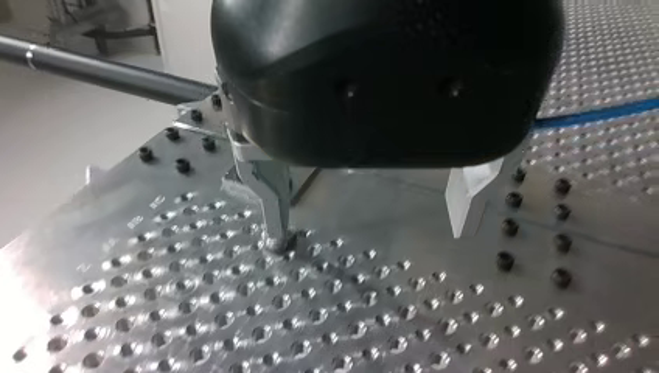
Of point x=426, y=255 and point x=174, y=341, nearest the camera position is point x=174, y=341.
Of point x=112, y=241 and point x=64, y=330, nearest the camera position is point x=64, y=330.
Of point x=24, y=212 and point x=591, y=310, nearest the camera position is point x=591, y=310.
The image puts point x=585, y=198 at a depth of 12.6 inches.
